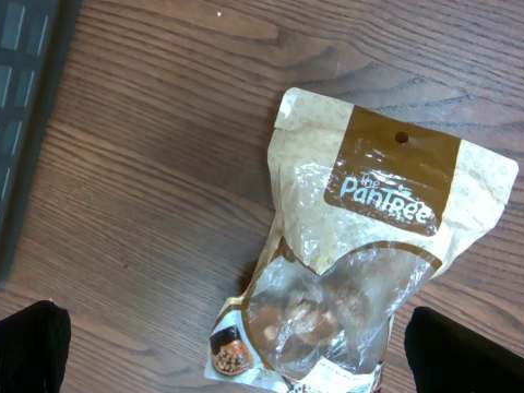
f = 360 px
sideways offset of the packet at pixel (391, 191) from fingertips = 0.095 meters right
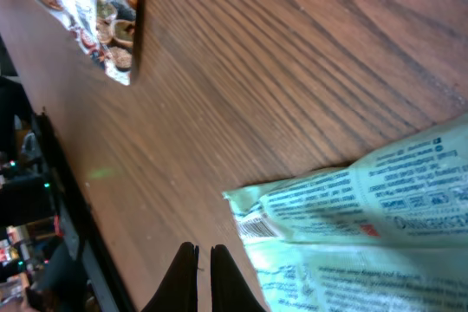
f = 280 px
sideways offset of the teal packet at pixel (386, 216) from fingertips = 0.061 meters right
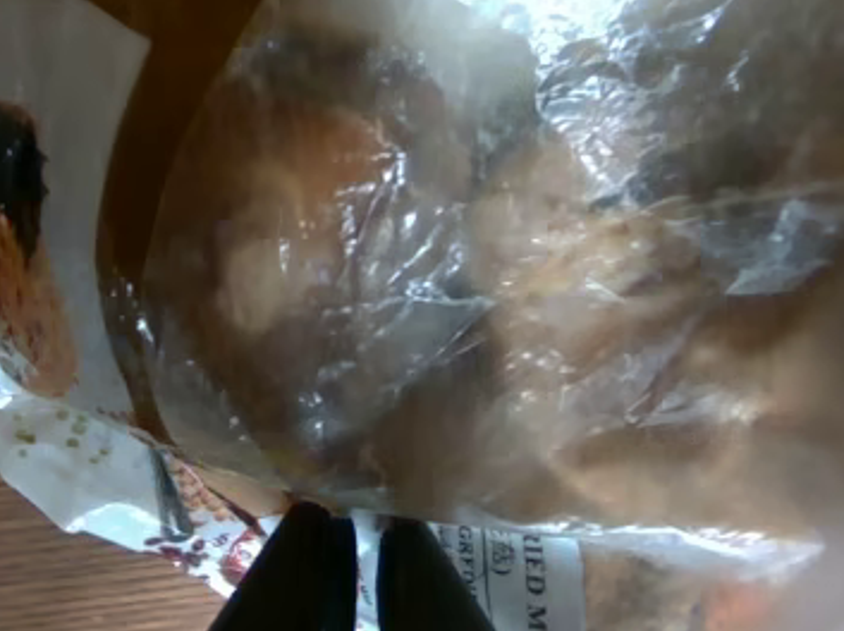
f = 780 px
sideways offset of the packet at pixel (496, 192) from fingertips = 0.016 meters right
